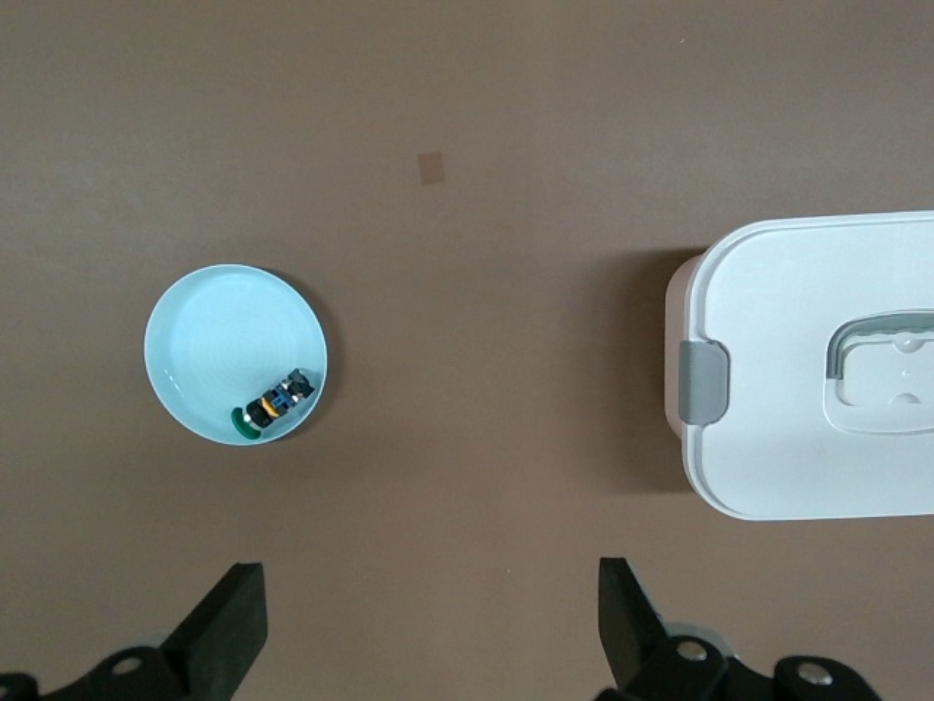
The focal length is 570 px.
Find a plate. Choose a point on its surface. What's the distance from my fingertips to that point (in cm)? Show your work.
Where the fingertips would meet: pixel (436, 570), depth ≈ 16.4 cm
Plate: pixel (212, 329), depth ≈ 57.8 cm
Ahead = object depth − fingertip depth = 57.8 − 16.4 = 41.4 cm
Right of the fingertips ≈ -25.6 cm
Down from the fingertips ≈ -9.0 cm
Total distance = √(ahead² + right² + down²) = √(41.4² + (-25.6)² + (-9.0)²) = 49.5 cm
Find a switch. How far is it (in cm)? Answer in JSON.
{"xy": [273, 406], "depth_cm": 55.4}
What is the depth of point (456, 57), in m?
0.534
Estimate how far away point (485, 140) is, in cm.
54.7
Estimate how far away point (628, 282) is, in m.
0.570
